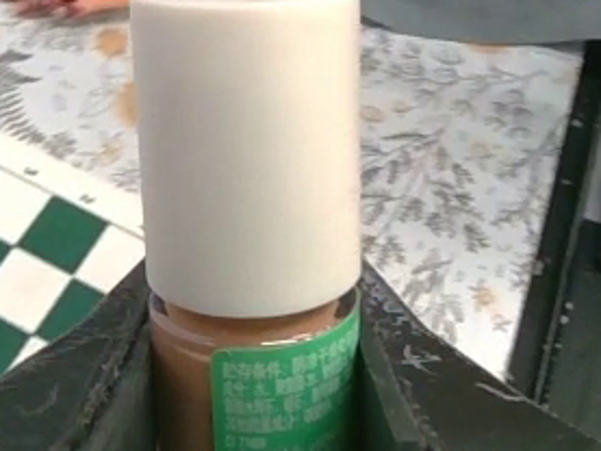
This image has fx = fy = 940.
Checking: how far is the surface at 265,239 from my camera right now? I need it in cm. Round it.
Looks like 9 centimetres.
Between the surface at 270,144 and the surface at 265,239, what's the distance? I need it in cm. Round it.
It's about 1 centimetre.
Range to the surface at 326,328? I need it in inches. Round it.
I'd estimate 4 inches.
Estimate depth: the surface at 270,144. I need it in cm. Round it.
9 centimetres, roughly.
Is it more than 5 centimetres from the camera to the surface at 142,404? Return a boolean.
True
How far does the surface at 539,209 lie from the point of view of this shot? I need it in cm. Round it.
Close to 54 centimetres.
